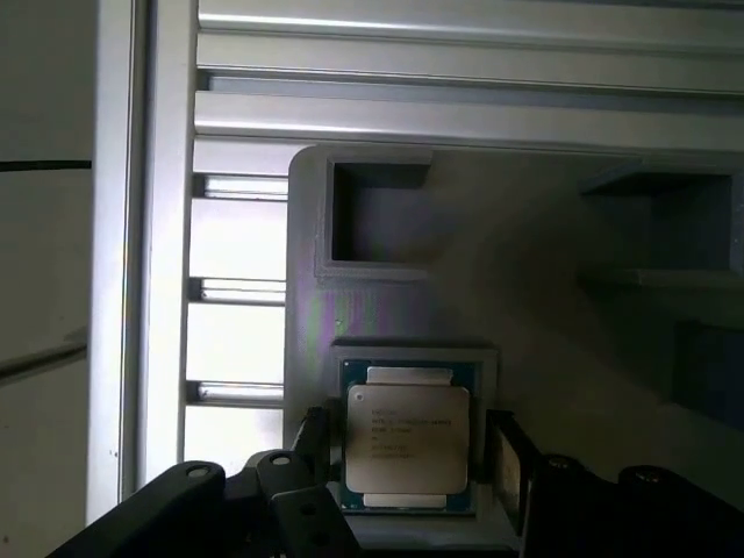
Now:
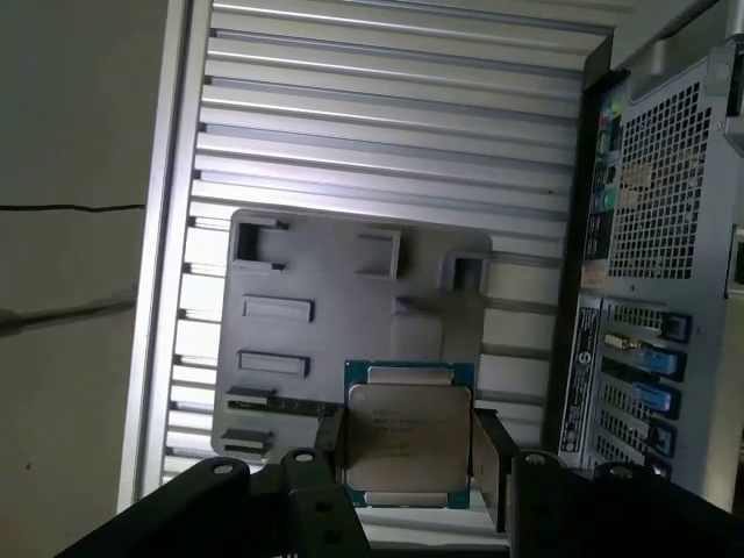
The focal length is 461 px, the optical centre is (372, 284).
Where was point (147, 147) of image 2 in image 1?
hidden
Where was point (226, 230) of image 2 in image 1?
[276, 200]
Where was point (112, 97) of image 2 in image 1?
[73, 83]
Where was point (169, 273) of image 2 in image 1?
[158, 304]
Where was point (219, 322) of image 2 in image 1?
[276, 402]
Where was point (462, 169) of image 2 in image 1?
out of view
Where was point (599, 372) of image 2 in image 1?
out of view
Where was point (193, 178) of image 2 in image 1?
[196, 91]
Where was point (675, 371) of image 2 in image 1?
out of view
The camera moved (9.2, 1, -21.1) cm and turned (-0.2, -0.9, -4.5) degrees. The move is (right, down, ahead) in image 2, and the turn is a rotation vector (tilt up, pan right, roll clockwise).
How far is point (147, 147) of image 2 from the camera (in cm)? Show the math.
Match in image 1: hidden, so can't triangulate
Estimated depth: about 118.8 cm
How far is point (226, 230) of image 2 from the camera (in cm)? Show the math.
Match in image 1: (276, 200)
Lens distortion: small
With the camera's turn undone = (276, 200) rotated by (0.2, 0.9, 4.5) degrees = (290, 192)
Disparity in x = 290 - 226 = 64 px
Pixels from centre = 290 - 372 = -82 px
Depth = (focal length * move right - pixels from centre * move ahead) / disparity = (461 * 9.2 - (-82) * (-21.1)) / 64 = (4241.2 - 1730.2) / 64 = 2511 / 64 = 39.2 cm
